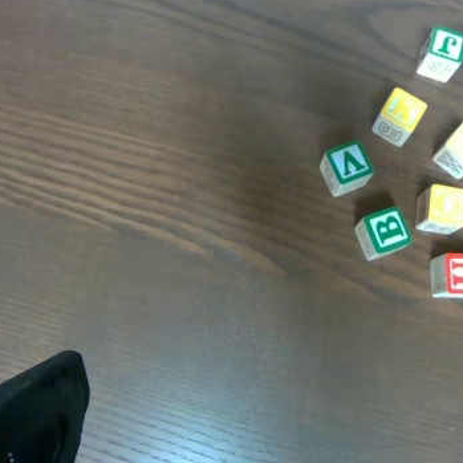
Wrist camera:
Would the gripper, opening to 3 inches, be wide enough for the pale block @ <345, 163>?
yes
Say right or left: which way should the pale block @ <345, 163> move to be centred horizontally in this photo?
left
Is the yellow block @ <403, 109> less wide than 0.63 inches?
no
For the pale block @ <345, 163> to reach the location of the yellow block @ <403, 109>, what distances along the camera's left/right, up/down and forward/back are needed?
1.9 inches to the right, 1.8 inches up and 0.6 inches forward
